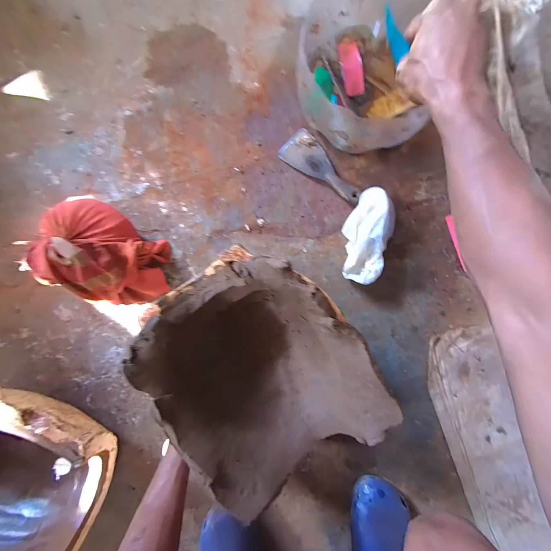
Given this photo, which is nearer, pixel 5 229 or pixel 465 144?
pixel 465 144

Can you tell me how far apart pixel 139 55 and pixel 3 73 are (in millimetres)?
271

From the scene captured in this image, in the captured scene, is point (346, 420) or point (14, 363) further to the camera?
point (14, 363)

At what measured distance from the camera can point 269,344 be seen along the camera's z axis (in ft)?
1.47

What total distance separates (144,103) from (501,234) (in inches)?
24.59

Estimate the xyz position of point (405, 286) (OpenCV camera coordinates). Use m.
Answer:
(0.253, 0.021, 0.474)

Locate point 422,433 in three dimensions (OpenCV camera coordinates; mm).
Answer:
(286, 307, 473)

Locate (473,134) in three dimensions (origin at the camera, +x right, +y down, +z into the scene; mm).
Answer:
(194, -138, 239)

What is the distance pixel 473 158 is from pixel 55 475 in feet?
2.64

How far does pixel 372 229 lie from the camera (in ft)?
1.37

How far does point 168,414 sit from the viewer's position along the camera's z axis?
333 millimetres

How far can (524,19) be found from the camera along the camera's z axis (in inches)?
17.98

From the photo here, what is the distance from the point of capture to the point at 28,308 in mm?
496

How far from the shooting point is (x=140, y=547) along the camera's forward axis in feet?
1.06

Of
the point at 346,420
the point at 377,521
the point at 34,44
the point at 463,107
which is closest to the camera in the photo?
the point at 463,107

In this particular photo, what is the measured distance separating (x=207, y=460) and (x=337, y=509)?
0.34 meters

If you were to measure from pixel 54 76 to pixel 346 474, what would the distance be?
0.98 metres

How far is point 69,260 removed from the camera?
38.1 cm

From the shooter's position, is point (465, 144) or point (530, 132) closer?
point (465, 144)

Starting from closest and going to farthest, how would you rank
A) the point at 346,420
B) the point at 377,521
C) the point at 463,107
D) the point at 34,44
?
the point at 463,107 < the point at 346,420 < the point at 377,521 < the point at 34,44

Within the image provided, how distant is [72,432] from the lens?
37.7 centimetres

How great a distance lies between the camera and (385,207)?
15.98 inches

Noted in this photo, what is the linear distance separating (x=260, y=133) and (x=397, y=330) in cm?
47.4
